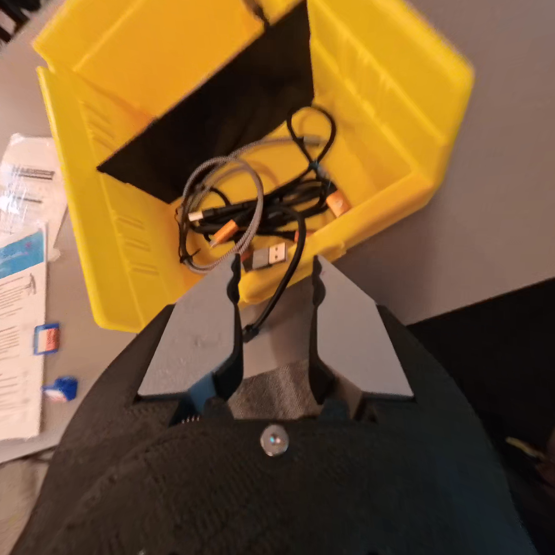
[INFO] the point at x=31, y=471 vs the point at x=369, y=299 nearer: point at x=369, y=299
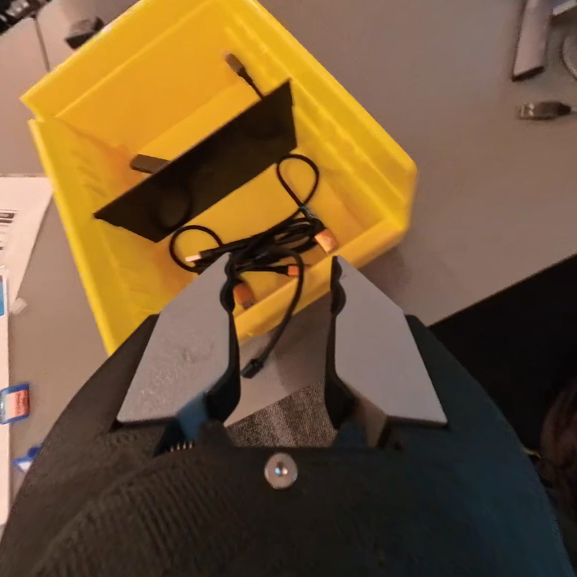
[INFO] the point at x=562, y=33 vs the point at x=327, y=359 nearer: point at x=327, y=359
